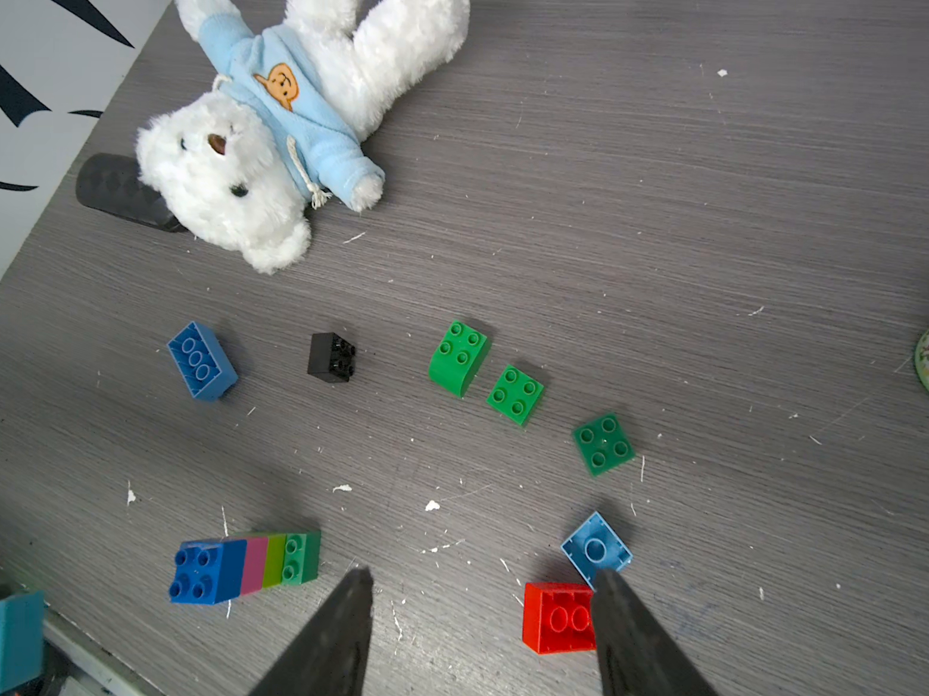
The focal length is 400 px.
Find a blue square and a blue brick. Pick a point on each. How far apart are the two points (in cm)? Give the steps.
Blue square: at (595, 548), depth ≈ 25.2 cm
Blue brick: at (195, 348), depth ≈ 35.5 cm
Gap across the image ≈ 34.9 cm
Depth gap = 35.5 - 25.2 = 10.3 cm
Straight-line distance = sqrt(gap across the image^2 + depth gap^2) = sqrt(34.9^2 + 10.3^2) = 36.4 cm
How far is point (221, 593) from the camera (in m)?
0.24
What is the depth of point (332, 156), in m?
0.34
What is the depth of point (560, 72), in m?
0.39
